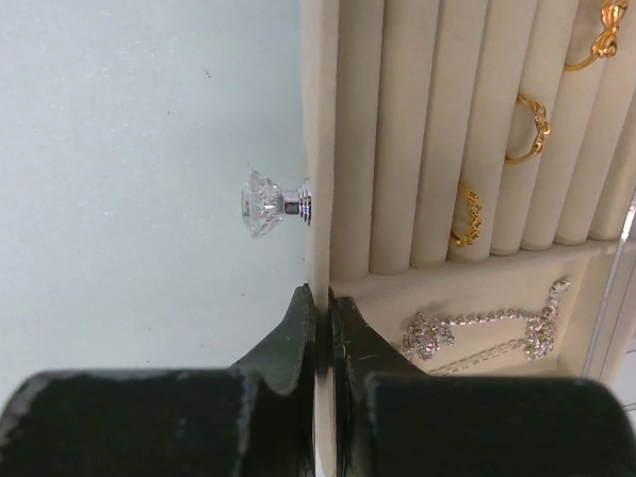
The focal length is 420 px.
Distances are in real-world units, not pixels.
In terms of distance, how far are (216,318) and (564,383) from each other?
0.743ft

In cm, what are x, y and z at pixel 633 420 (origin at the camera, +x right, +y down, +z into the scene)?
(29.8, 17.2, 37.7)

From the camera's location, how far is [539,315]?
0.23 m

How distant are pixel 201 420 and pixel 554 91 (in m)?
0.18

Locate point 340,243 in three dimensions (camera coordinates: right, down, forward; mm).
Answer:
(9, 2, 164)

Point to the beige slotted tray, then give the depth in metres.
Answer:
[352, 117], 0.144 metres

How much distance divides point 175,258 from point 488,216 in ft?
0.52

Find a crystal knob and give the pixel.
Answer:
(263, 204)

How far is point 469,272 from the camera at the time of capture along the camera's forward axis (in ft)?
0.63

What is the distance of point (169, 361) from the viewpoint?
0.25 metres

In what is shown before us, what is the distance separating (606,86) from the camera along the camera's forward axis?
174 mm

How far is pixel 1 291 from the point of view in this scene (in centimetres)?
21.2

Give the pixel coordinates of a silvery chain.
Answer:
[540, 338]

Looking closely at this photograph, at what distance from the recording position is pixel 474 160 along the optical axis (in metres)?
0.17

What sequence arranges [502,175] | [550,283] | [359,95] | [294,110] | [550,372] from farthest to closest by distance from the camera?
[550,372], [550,283], [294,110], [502,175], [359,95]

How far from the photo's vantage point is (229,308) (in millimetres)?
240

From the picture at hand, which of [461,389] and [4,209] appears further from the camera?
[4,209]

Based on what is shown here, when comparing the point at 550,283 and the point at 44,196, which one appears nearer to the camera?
the point at 44,196

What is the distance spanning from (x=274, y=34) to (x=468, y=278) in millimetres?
142

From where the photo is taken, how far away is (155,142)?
19.6 cm
